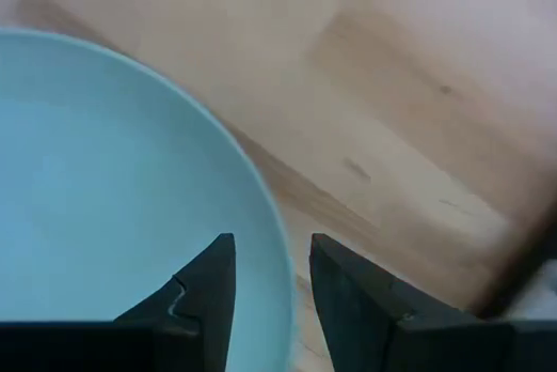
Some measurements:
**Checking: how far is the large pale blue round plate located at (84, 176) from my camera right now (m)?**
0.174

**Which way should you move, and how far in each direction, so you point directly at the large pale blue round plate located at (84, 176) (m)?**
left 0.095 and up 0.002

